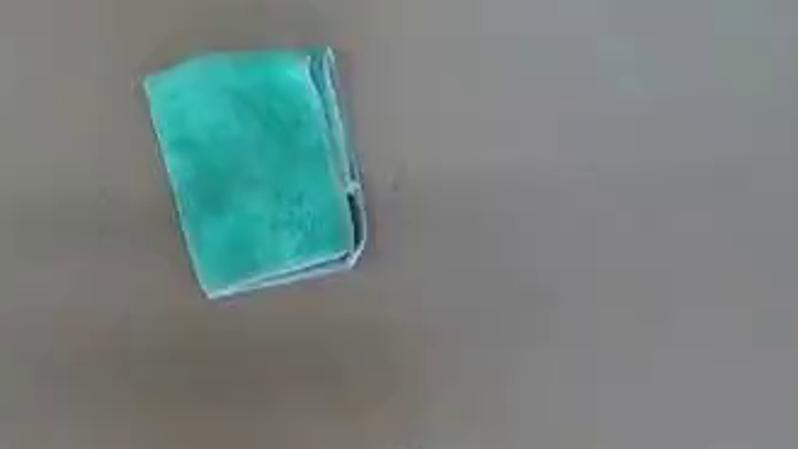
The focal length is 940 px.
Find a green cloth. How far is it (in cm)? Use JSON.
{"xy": [246, 122], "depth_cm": 58.1}
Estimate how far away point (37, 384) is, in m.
0.66
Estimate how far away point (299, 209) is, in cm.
59.4
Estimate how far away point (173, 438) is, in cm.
64.8
